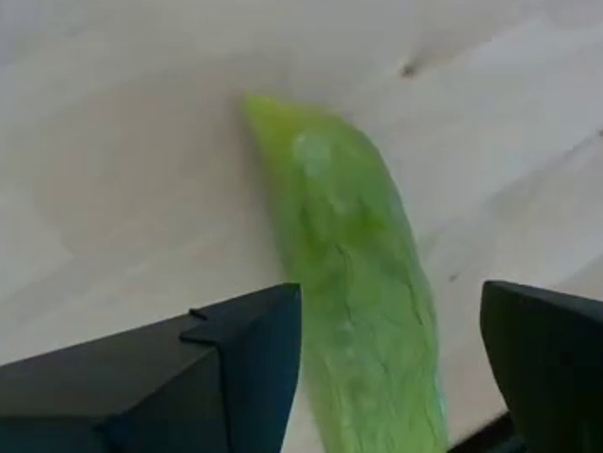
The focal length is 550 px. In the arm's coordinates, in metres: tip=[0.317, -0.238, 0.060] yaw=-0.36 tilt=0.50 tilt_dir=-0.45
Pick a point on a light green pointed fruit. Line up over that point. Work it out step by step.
Light green pointed fruit: at (347, 245)
Going straight down, the gripper lands at: (318, 253)
Error right in the picture ≈ 0.008 m
Error up in the picture ≈ 0.002 m
Picture right, in the arm's axes = (cos(yaw), sin(yaw)) = (cos(-0.36), sin(-0.36)) = (0.936, -0.352)
Picture up, in the arm's axes = (-sin(yaw), cos(yaw)) = (0.352, 0.936)
Move = error right · picture right + error up · picture up = 0.008 · (0.936, -0.352) + 0.002 · (0.352, 0.936) = (0.008, -0.001) m
New position = tip + move = (0.317, -0.238) + (0.008, -0.001) = (0.325, -0.239) m
Distance to move = √(0.008² + (-0.001)²) = 0.008 m
Lined up to begin with (within 0.02 m)? 0.008 < 0.02, so yes
